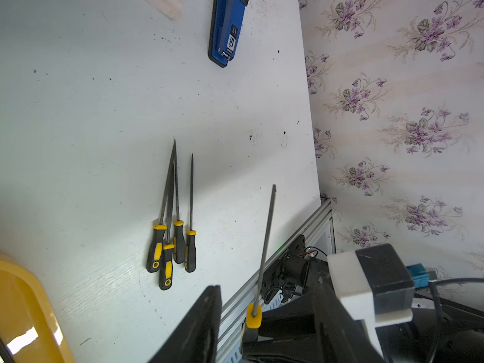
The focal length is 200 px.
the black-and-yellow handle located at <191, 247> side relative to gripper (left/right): Left
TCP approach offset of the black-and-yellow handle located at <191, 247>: 7.2 inches
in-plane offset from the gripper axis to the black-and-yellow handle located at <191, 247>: 4.9 inches to the left, 5.9 inches down
